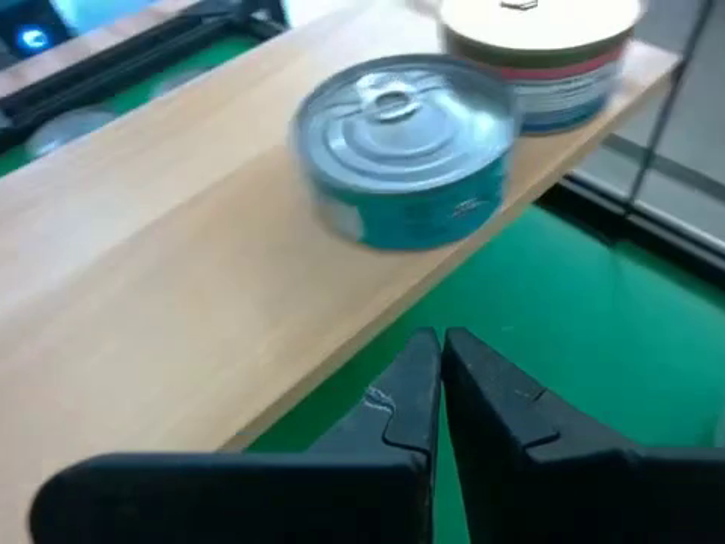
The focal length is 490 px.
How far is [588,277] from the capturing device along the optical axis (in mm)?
338

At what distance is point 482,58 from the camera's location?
0.196m

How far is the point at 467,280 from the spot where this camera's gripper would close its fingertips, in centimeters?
25.0

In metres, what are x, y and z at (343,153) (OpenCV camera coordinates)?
(-0.006, -0.043, 0.180)

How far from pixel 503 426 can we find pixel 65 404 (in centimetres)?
16.0

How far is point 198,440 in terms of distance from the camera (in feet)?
0.511

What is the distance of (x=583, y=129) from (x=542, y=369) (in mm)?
153

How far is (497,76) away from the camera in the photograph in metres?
0.194

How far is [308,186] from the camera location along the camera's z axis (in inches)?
7.45

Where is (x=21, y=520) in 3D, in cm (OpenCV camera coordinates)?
(-9.8, 7.2, 15.0)

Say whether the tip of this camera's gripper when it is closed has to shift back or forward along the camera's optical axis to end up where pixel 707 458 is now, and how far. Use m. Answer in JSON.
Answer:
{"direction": "back", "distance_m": 0.074}

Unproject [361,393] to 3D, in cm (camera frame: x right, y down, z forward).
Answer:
(0.0, 7.7, 31.3)

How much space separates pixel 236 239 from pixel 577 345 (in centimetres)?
22.4

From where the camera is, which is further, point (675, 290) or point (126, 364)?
point (675, 290)

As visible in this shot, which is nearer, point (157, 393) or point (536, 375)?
point (157, 393)

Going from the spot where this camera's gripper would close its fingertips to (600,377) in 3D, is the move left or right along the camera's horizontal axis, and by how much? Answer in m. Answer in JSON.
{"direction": "right", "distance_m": 0.128}

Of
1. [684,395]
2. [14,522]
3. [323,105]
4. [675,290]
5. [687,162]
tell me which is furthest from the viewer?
[687,162]

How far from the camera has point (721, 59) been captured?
1.786m

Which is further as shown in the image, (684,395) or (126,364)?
(684,395)

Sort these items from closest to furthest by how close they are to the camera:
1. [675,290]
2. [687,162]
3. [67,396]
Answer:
[67,396]
[675,290]
[687,162]

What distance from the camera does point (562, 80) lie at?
0.191 metres

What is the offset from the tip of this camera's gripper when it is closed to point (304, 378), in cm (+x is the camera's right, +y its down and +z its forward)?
(-3.8, 1.7, 5.5)

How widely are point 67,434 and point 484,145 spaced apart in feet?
0.552

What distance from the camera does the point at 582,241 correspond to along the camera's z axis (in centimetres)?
35.7

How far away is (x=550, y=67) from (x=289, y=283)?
0.430ft

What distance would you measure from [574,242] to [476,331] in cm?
10.8

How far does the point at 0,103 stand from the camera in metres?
0.540
